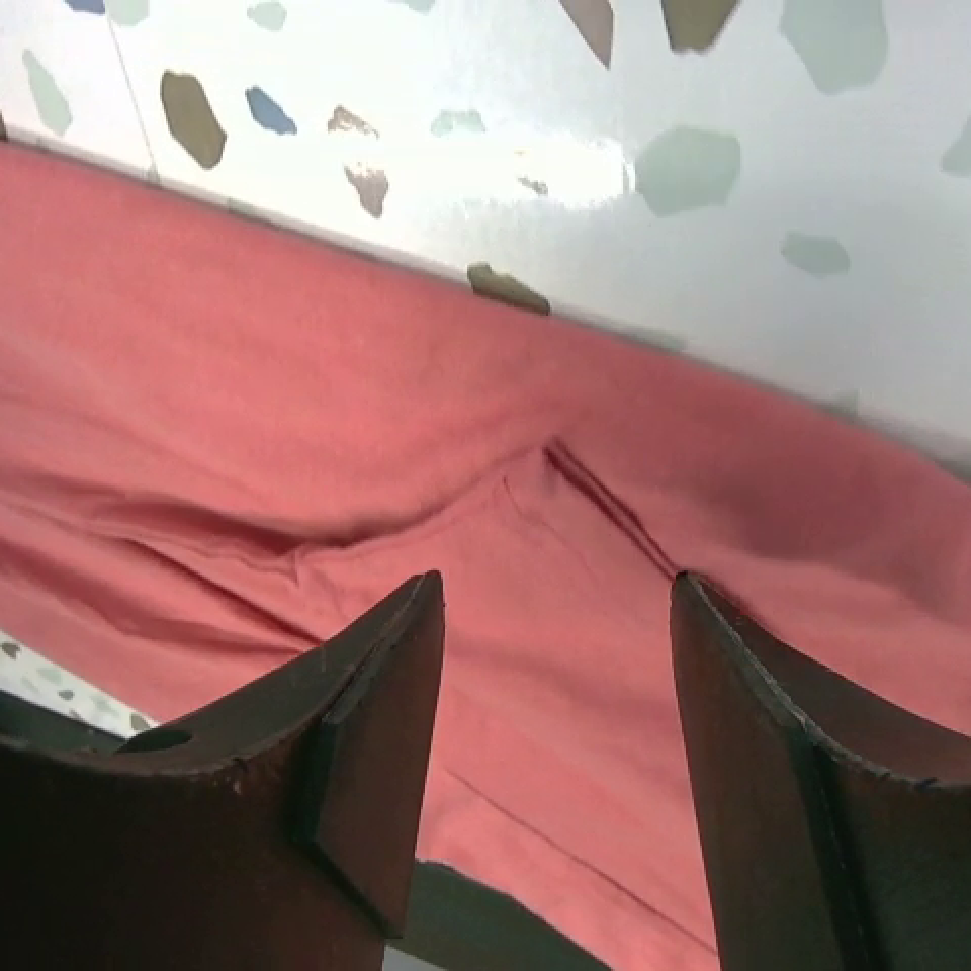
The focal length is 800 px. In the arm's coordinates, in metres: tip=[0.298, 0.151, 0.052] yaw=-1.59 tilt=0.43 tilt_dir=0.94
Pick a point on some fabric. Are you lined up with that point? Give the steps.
Fabric: pixel (193, 429)
Going straight down, the gripper lands at: (617, 482)
Offset right in the picture ≈ -0.127 m
Offset up in the picture ≈ -0.015 m, ignoring height (the point only appears above the landing spot because of the viewpoint)
Picture right, in the arm's axes = (cos(yaw), sin(yaw)) = (cos(-1.59), sin(-1.59)) = (-0.019, -1.000)
Picture up, in the arm's axes = (-sin(yaw), cos(yaw)) = (1.000, -0.019)
Move = offset right × picture right + offset up × picture up = -0.127 × (-0.019, -1.000) + (-0.015) × (1.000, -0.019) = (-0.013, 0.127) m
Target = tip + move = (0.298, 0.151) + (-0.013, 0.127) = (0.285, 0.278) m
Distance to move = √((-0.013)² + 0.127²) = 0.128 m
Lined up (within 0.02 m)? 0.128 ≥ 0.02, so no
